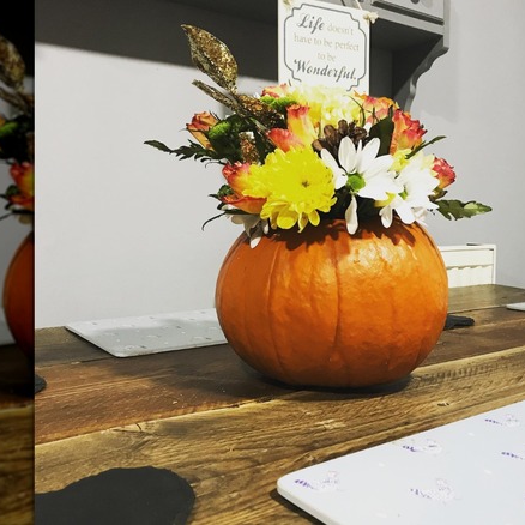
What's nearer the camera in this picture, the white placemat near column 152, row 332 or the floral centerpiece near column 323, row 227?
the floral centerpiece
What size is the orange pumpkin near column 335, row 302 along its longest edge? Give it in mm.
216 mm
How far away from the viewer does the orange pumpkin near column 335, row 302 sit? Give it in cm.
77.3 cm
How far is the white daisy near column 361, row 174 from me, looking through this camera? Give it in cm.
77.1 cm
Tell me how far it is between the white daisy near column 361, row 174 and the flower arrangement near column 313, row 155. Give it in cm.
4.8 cm
